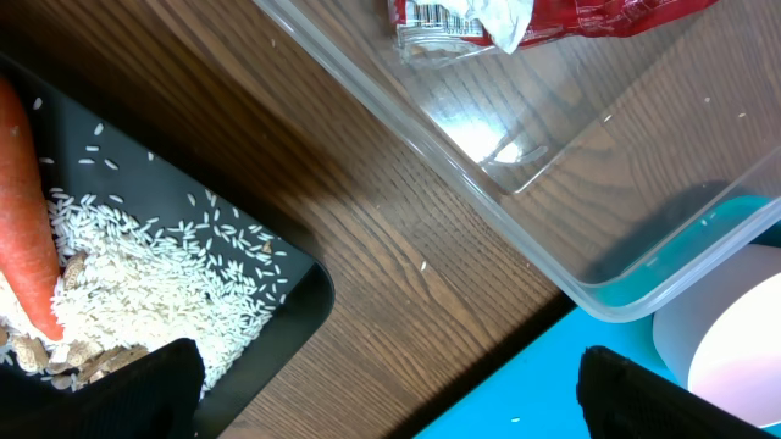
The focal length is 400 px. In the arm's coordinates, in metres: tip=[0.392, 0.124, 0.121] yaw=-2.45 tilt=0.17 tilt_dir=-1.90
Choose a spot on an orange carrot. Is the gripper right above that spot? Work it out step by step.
Orange carrot: pixel (26, 209)
Going straight down, the gripper lands at: (356, 201)
Gap right in the image ≈ -0.146 m
Gap up in the image ≈ 0.009 m (as if seen from straight overhead; perspective puts the point's pixel below the landing spot)
Image right, in the arm's axes = (cos(yaw), sin(yaw)) = (cos(-2.45), sin(-2.45)) = (-0.770, -0.638)
Image up, in the arm's axes = (-sin(yaw), cos(yaw)) = (0.638, -0.770)
Move = gap right * image right + gap up * image up = -0.146 * (-0.770, -0.638) + 0.009 * (0.638, -0.770) = (0.118, 0.086) m
Goal = tip + move = (0.392, 0.124) + (0.118, 0.086) = (0.510, 0.210) m
Distance to move = sqrt(0.118^2 + 0.086^2) = 0.146 m
Lined up (within 0.02 m)? 0.146 >= 0.02, so no
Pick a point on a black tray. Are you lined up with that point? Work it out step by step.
Black tray: pixel (293, 304)
Going straight down, the gripper lands at: (356, 201)
Gap right in the image ≈ -0.037 m
Gap up in the image ≈ -0.055 m
Image right, in the arm's axes = (cos(yaw), sin(yaw)) = (cos(-2.45), sin(-2.45)) = (-0.770, -0.638)
Image up, in the arm's axes = (-sin(yaw), cos(yaw)) = (0.638, -0.770)
Move = gap right * image right + gap up * image up = -0.037 * (-0.770, -0.638) + (-0.055) * (0.638, -0.770) = (-0.007, 0.066) m
Goal = tip + move = (0.392, 0.124) + (-0.007, 0.066) = (0.385, 0.190) m
Distance to move = sqrt((-0.007)^2 + 0.066^2) = 0.066 m
Lined up (within 0.02 m)? 0.066 >= 0.02, so no
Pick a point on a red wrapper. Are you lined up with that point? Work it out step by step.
Red wrapper: pixel (550, 18)
Going straight down, the gripper lands at: (356, 201)
Gap right in the image ≈ 0.078 m
Gap up in the image ≈ 0.086 m
Image right, in the arm's axes = (cos(yaw), sin(yaw)) = (cos(-2.45), sin(-2.45)) = (-0.770, -0.638)
Image up, in the arm's axes = (-sin(yaw), cos(yaw)) = (0.638, -0.770)
Move = gap right * image right + gap up * image up = 0.078 * (-0.770, -0.638) + 0.086 * (0.638, -0.770) = (-0.005, -0.116) m
Goal = tip + move = (0.392, 0.124) + (-0.005, -0.116) = (0.387, 0.008) m
Distance to move = sqrt((-0.005)^2 + (-0.116)^2) = 0.116 m
Lined up (within 0.02 m)? 0.116 >= 0.02, so no
